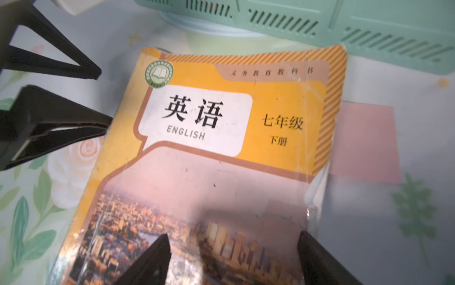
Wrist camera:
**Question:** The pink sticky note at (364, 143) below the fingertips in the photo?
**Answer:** No

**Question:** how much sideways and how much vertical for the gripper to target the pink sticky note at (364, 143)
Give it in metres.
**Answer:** 0.095 m right; 0.039 m up

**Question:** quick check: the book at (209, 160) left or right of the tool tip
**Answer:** Left

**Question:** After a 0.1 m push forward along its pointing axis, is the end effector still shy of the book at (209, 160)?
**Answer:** No

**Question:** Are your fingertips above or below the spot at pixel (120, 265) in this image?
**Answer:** Above

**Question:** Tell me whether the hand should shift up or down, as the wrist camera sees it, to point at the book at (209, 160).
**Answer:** Up

